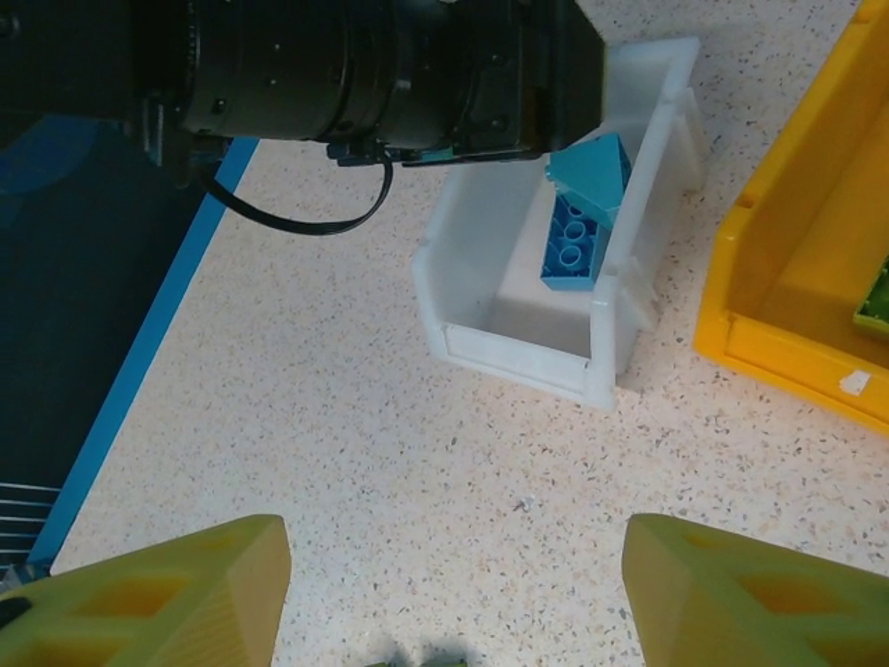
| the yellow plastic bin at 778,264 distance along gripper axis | 186 mm |
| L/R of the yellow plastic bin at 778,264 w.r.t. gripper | right |
